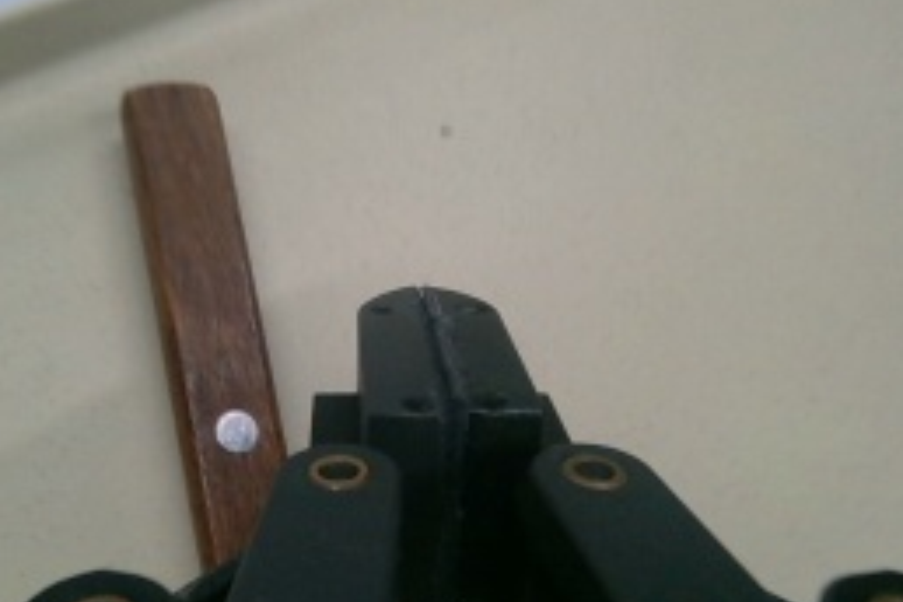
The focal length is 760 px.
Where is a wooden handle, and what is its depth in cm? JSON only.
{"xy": [222, 386], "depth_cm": 11.0}
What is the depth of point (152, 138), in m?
0.12
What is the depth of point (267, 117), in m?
0.14
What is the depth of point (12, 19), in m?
0.12
